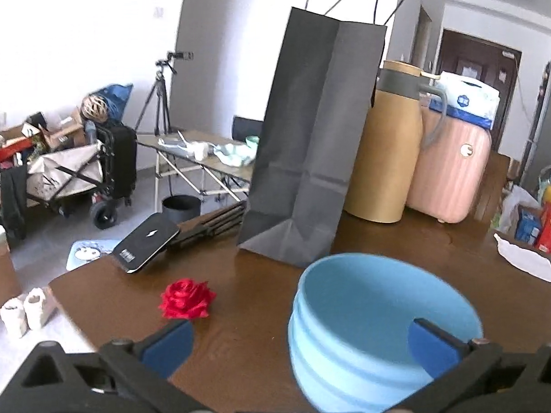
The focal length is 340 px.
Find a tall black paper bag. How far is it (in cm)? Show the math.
Location: (313, 141)
Edges: (262, 127), (357, 151)
Size in the image = sqrt((357 - 262)**2 + (151 - 127)**2) = 98 px
Actual size ~ 11.9 cm
Depth = focal length * actual size / size in the image = 340 * 11.9 / 98 = 41.3 cm
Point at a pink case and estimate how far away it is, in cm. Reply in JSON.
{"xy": [448, 173], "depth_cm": 66.8}
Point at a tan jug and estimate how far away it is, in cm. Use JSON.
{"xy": [383, 159], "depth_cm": 60.5}
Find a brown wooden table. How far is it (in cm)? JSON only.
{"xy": [417, 245], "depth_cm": 60.3}
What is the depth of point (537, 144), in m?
2.537
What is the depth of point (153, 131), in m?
2.379
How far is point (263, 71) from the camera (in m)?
3.146
